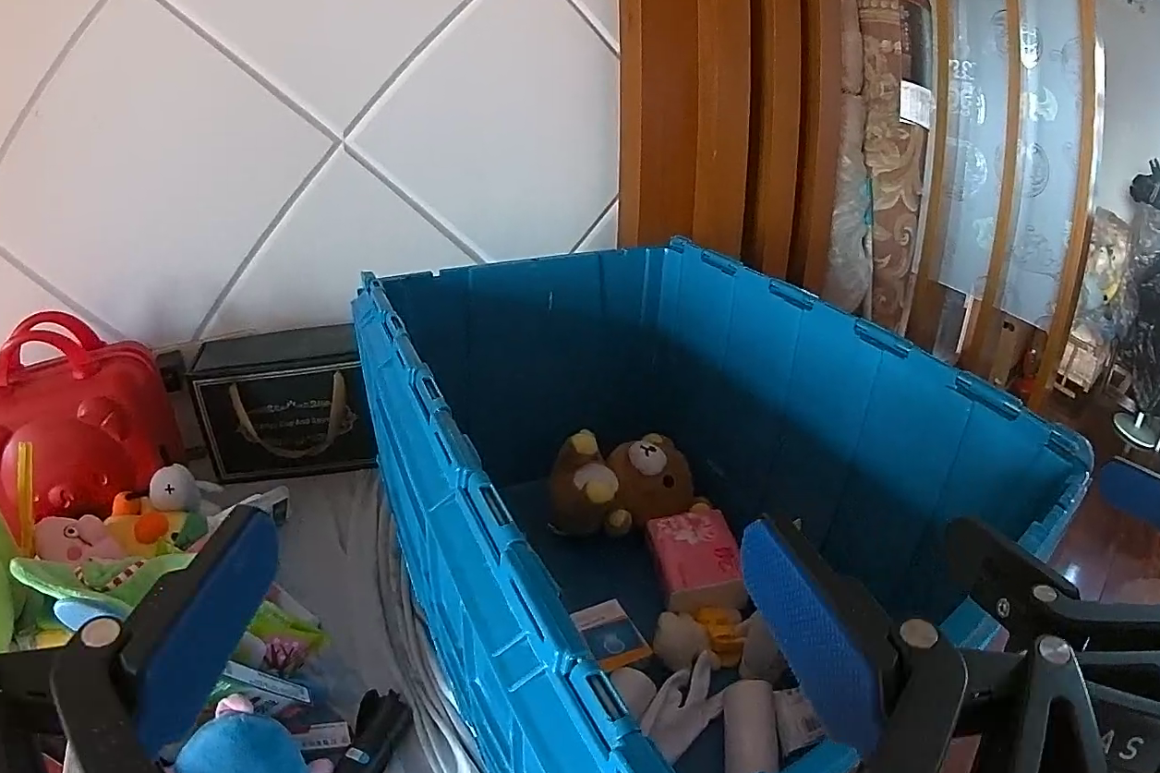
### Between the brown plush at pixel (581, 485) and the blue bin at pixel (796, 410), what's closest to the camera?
blue bin

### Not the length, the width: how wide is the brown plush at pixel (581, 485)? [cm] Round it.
7

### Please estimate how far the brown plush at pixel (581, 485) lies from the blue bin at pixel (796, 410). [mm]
237

